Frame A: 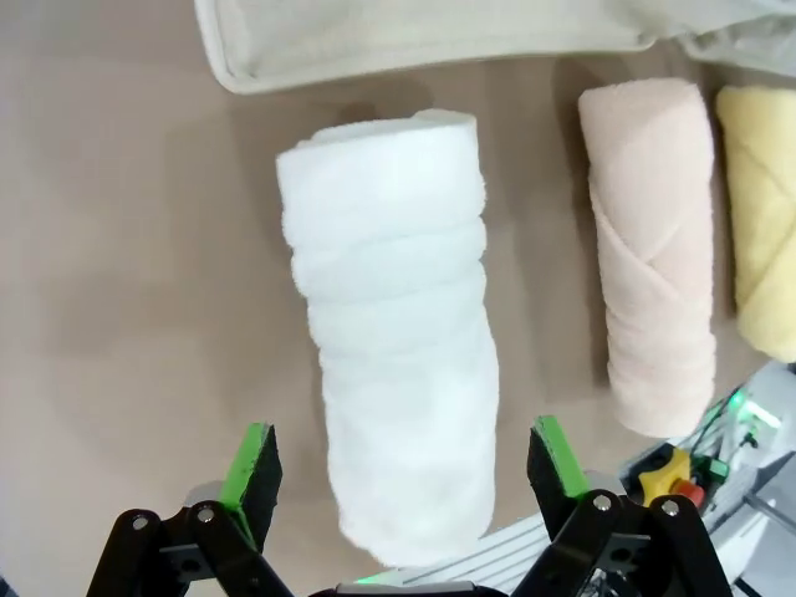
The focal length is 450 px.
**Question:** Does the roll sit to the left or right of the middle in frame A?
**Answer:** Right.

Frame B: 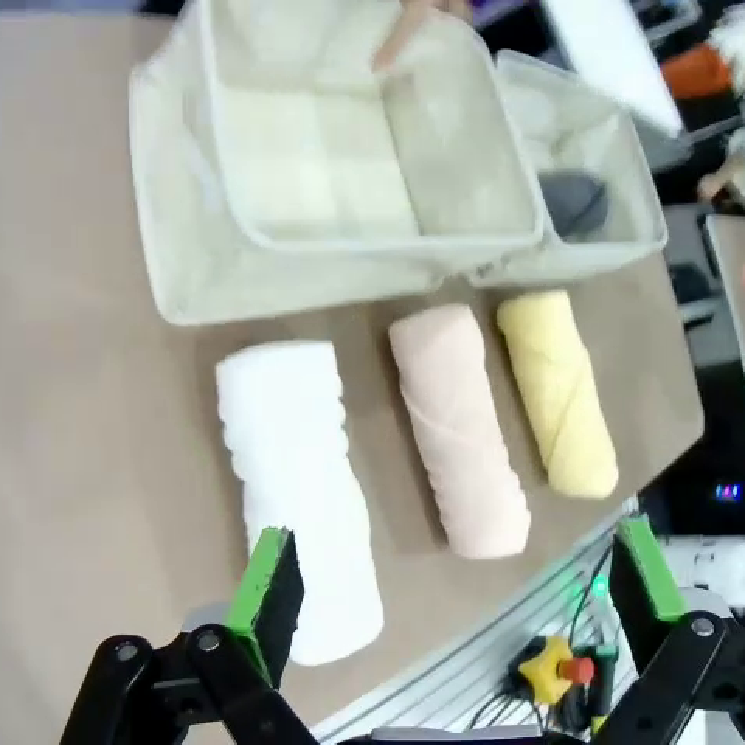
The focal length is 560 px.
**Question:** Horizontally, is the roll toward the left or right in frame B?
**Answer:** Right.

